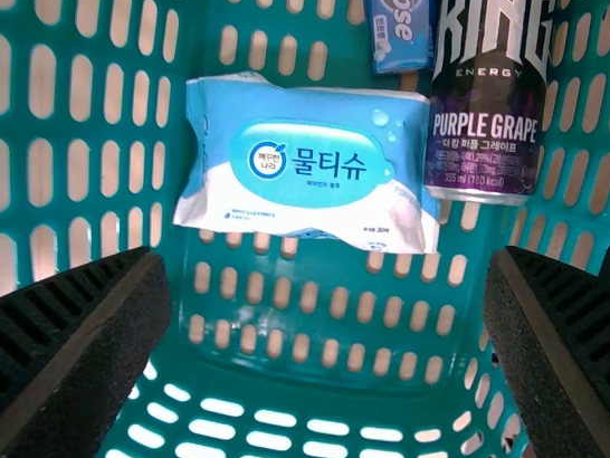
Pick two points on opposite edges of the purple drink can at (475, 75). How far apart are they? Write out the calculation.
Actual size ~ 5.3 cm
Edge pixels: (433, 71), (545, 84)
Apparent size = sqrt((545 - 433)**2 + (84 - 71)**2) = 113 px
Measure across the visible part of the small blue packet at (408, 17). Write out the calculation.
Actual size ~ 3.4 cm
Edge pixels: (367, 17), (432, 17)
Apparent size = 432 - 367 = 65 px
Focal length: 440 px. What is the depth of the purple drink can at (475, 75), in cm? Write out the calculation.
Depth = focal length * actual size / apparent size = 440 * 5.3 / 113 = 20.6 cm
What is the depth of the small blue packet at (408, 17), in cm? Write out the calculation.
Depth = focal length * actual size / apparent size = 440 * 3.4 / 65 = 23.0 cm
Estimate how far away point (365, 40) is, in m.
0.25
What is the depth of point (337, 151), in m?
0.22
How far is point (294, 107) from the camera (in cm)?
22.1
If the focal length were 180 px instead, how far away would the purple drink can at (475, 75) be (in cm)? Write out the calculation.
Depth = focal length * actual size / apparent size = 180 * 5.3 / 113 = 8.4 cm
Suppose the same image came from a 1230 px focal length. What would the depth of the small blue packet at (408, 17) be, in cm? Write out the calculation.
Depth = focal length * actual size / apparent size = 1230 * 3.4 / 65 = 64.3 cm
